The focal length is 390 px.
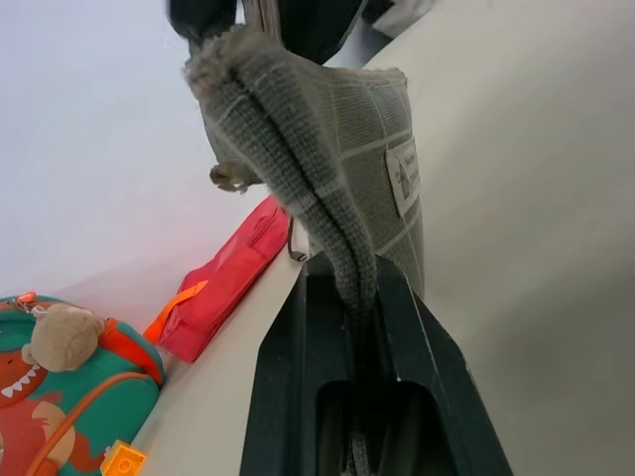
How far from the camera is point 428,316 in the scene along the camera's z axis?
67 mm

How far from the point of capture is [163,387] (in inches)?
20.45

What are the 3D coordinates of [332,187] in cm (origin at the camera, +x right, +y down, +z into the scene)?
(0.3, -0.8, 6.4)

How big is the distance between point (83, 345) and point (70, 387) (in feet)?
0.157

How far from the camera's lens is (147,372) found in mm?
499

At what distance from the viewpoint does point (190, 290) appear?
1.619 feet

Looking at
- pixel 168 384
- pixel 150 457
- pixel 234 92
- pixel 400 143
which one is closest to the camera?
pixel 234 92

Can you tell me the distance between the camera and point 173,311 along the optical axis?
49.6 centimetres

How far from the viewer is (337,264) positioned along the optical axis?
0.215 ft

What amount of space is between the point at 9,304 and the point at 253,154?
518mm

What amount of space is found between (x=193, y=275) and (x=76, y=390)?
198 millimetres

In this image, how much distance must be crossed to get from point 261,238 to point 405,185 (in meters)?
0.344

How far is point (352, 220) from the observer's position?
0.215 ft

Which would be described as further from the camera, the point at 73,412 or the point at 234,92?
the point at 73,412

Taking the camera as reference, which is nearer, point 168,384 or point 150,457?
point 150,457

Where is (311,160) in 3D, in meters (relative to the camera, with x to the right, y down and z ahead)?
(-0.001, -0.013, 0.062)

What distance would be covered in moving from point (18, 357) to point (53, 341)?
0.120 ft

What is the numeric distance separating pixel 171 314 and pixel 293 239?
0.672ft

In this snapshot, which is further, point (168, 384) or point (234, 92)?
point (168, 384)

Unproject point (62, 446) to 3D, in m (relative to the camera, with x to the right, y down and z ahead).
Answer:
(-0.284, 0.232, 0.429)

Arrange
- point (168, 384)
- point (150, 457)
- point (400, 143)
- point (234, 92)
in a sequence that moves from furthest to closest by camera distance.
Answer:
point (168, 384) → point (150, 457) → point (400, 143) → point (234, 92)

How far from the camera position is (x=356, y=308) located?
6.6 cm

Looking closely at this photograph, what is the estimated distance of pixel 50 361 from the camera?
44.4cm
